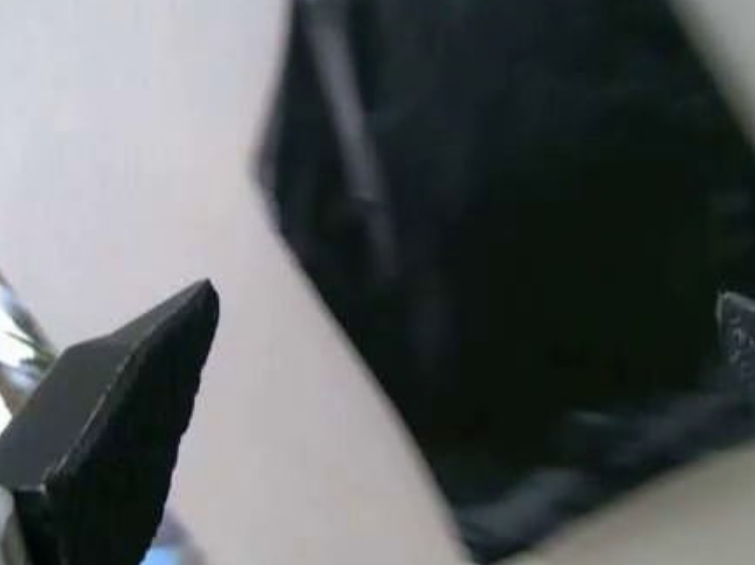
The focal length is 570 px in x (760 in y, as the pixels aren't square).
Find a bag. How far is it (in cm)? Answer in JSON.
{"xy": [519, 189], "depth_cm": 37.2}
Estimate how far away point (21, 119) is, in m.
0.61
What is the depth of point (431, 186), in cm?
39.7
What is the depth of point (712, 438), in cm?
37.7
